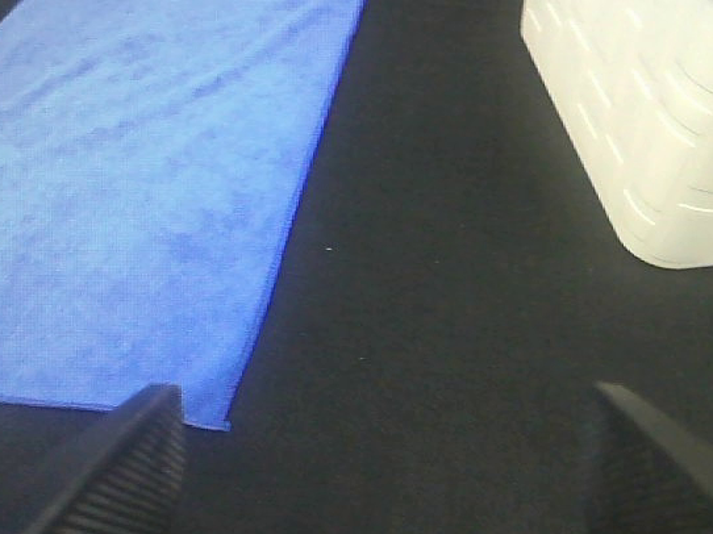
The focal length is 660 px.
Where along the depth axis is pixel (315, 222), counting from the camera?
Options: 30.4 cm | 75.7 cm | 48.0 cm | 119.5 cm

48.0 cm

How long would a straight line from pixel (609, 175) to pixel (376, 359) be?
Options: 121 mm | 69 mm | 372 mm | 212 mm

212 mm

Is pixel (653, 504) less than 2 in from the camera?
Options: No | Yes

No

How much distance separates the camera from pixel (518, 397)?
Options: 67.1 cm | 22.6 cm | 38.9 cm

38.9 cm

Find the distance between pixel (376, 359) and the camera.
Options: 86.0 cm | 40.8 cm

40.8 cm

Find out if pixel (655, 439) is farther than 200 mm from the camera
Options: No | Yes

No

